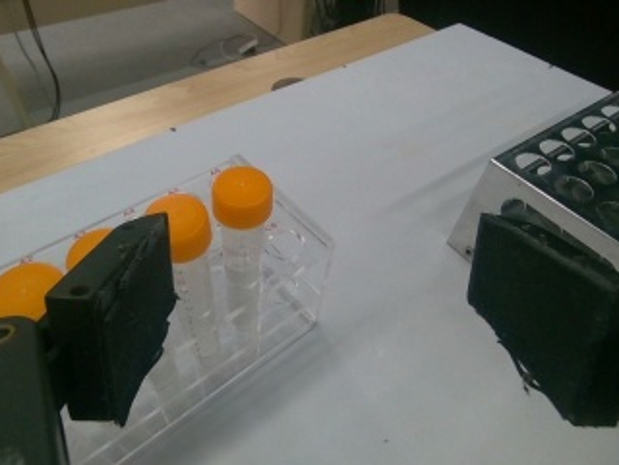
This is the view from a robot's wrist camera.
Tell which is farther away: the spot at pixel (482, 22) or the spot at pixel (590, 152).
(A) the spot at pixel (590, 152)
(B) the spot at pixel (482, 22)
B
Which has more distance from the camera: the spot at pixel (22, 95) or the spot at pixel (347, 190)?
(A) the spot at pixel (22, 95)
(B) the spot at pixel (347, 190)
A
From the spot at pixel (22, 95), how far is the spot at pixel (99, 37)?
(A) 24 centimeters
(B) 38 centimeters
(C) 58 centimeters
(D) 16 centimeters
C
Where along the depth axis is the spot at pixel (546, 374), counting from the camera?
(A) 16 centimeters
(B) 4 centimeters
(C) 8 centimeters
C
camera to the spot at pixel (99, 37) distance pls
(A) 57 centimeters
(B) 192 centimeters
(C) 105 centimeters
B
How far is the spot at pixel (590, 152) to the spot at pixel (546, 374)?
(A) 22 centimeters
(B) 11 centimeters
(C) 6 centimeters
A
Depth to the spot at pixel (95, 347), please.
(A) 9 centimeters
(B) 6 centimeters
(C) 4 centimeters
B
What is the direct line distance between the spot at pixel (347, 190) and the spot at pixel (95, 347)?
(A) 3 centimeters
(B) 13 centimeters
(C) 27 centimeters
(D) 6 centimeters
C
